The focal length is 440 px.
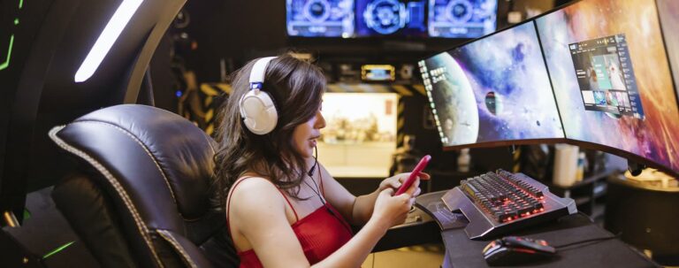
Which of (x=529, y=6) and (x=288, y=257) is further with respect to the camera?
(x=529, y=6)

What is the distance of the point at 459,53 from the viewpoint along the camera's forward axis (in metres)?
1.79

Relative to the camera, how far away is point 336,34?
3674 millimetres

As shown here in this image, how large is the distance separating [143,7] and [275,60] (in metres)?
0.77

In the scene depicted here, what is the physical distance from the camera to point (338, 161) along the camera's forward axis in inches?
156

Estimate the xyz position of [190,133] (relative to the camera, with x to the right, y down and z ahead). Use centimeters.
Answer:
(-43, 0, 128)

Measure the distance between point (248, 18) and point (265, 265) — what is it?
3.09 metres

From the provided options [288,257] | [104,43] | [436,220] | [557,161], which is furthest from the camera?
[557,161]

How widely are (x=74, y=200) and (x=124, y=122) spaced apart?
223 mm

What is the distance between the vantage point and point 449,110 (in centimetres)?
193

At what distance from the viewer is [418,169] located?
1148mm

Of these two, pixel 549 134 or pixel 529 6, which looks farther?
pixel 529 6

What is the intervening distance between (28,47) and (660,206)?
319 centimetres

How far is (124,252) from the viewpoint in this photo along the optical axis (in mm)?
1015

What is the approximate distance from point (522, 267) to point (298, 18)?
3.05m

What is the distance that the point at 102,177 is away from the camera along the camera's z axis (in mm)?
984

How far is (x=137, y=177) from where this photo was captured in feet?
3.31

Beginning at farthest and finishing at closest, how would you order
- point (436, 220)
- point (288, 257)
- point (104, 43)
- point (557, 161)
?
1. point (557, 161)
2. point (104, 43)
3. point (436, 220)
4. point (288, 257)

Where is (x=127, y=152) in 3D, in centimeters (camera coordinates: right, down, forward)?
(-50, 4, 104)

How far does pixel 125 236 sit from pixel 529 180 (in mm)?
1155

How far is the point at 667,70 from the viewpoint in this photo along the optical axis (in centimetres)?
98

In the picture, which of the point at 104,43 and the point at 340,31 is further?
the point at 340,31

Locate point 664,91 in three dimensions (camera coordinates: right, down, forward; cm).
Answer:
(74, -10, 101)
